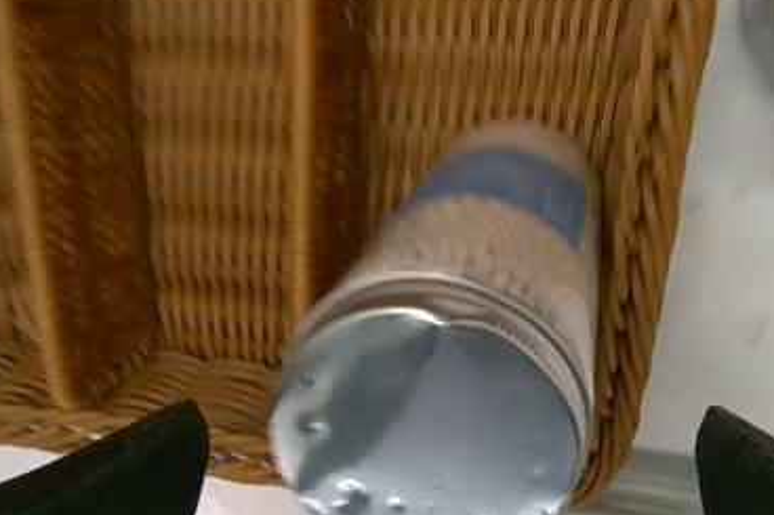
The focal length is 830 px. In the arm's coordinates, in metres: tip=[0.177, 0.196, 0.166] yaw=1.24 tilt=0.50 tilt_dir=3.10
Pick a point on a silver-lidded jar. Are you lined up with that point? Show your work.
Silver-lidded jar: at (430, 427)
Where the gripper would land: (449, 425)
Offset right in the picture ≈ -0.002 m
Offset up in the picture ≈ 0.003 m
Picture right, in the arm's axes = (cos(yaw), sin(yaw)) = (cos(1.24), sin(1.24)) = (0.325, 0.946)
Picture up, in the arm's axes = (-sin(yaw), cos(yaw)) = (-0.946, 0.325)
Move = offset right × picture right + offset up × picture up = -0.002 × (0.325, 0.946) + 0.003 × (-0.946, 0.325) = (-0.003, -0.001) m
Target = tip + move = (0.177, 0.196) + (-0.003, -0.001) = (0.174, 0.195) m
Length of the move = √((-0.003)² + (-0.001)²) = 0.003 m
Lined up (within 0.02 m)? 0.003 < 0.02, so yes
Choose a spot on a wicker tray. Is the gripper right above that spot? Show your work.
Wicker tray: at (139, 59)
Where the gripper would land: (449, 425)
Offset right in the picture ≈ -0.135 m
Offset up in the picture ≈ 0.049 m
Picture right, in the arm's axes = (cos(yaw), sin(yaw)) = (cos(1.24), sin(1.24)) = (0.325, 0.946)
Picture up, in the arm's axes = (-sin(yaw), cos(yaw)) = (-0.946, 0.325)
Move = offset right × picture right + offset up × picture up = -0.135 × (0.325, 0.946) + 0.049 × (-0.946, 0.325) = (-0.090, -0.112) m
Target = tip + move = (0.177, 0.196) + (-0.090, -0.112) = (0.087, 0.084) m
Length of the move = √((-0.090)² + (-0.112)²) = 0.144 m
Lined up (within 0.02 m)? 0.144 ≥ 0.02, so no
